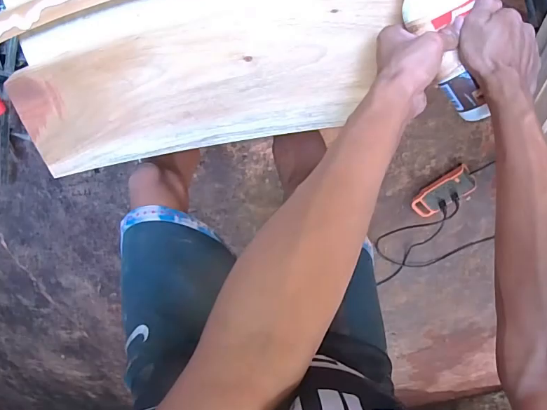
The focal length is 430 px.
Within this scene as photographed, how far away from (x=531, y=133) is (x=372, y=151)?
13.3 cm

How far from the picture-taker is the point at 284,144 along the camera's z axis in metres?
0.75

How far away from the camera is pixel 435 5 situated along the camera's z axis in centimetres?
37.4

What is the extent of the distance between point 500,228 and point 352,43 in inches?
11.16

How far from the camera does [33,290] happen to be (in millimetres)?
1568

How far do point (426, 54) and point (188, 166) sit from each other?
491 millimetres

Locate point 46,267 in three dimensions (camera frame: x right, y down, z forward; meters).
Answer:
(-0.873, 0.220, 1.470)

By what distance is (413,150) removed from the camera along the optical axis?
1.14 m

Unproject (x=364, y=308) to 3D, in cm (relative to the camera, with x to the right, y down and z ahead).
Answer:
(11.1, 12.7, 51.5)

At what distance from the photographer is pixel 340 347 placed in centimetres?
47.2

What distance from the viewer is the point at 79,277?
4.953 feet

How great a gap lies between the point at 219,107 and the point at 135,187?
0.545 ft

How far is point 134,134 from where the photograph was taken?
561 mm

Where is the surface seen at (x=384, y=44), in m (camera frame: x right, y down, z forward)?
(0.102, -0.156, 0.389)

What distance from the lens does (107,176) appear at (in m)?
1.19

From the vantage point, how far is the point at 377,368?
1.550 ft
